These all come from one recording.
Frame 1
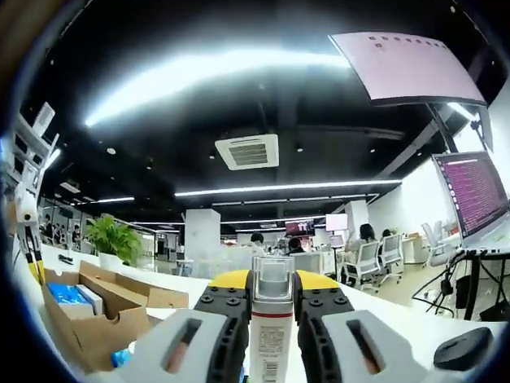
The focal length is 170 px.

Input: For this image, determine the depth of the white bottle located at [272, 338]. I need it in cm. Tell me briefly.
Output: Approximately 8 centimetres.
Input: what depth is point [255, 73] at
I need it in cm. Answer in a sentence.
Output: It's roughly 160 centimetres from the lens.
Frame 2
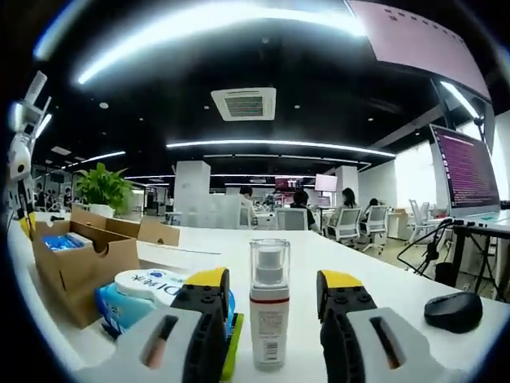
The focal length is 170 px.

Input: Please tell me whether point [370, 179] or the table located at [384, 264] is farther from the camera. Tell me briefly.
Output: Looks like point [370, 179].
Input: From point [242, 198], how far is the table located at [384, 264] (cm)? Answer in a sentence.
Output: It's about 108 centimetres.
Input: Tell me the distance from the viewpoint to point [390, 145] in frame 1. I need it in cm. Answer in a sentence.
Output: I'd estimate 265 centimetres.
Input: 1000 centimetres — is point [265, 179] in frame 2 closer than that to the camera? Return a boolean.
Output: true
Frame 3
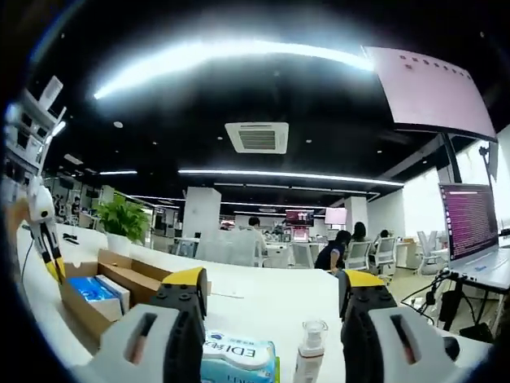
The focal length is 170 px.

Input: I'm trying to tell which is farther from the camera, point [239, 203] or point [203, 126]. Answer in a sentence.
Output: I think point [239, 203].
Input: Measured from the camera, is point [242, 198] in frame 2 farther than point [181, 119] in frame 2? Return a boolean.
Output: false
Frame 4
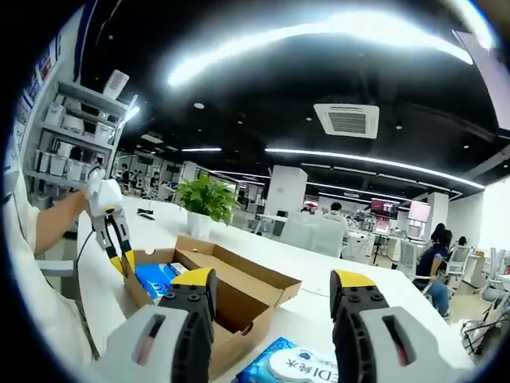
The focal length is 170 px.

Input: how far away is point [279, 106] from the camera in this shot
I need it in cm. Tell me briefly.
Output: Close to 257 centimetres.
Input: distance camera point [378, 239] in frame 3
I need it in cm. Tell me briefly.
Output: About 249 centimetres from the camera.
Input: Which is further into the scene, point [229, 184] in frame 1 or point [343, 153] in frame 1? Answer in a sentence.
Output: Point [229, 184] in frame 1, it's more distant.
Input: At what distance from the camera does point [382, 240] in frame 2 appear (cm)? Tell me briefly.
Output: Around 303 centimetres.
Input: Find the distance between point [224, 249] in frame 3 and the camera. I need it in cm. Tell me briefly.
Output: About 122 centimetres from the camera.
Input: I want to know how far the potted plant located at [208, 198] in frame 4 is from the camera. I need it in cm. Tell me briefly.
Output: 85 centimetres.
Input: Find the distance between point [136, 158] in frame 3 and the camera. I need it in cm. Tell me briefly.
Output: Around 358 centimetres.
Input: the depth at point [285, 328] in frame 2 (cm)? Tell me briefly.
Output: Around 9 centimetres.
